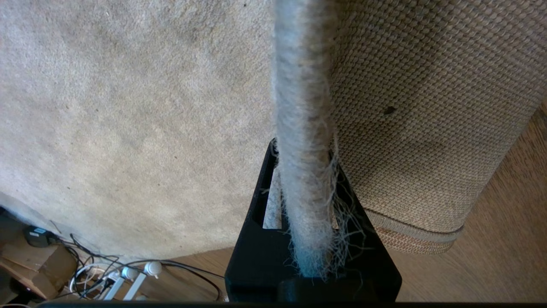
Question: Which of these is closer to the viewer: the spot at (1, 225) or the spot at (61, 25)?
Answer: The spot at (61, 25).

Question: So how far away from us is the spot at (101, 96) in this picture?
Answer: 382 millimetres.

Question: Please tell me the depth of the spot at (456, 258) as seen from the camera.
Answer: 398 millimetres.

Question: How much extra distance from the camera does the spot at (77, 143) have compared with the spot at (259, 31)?
Answer: 254 millimetres.

Question: Give me the range from the camera to the spot at (66, 223).
Answer: 883 millimetres.

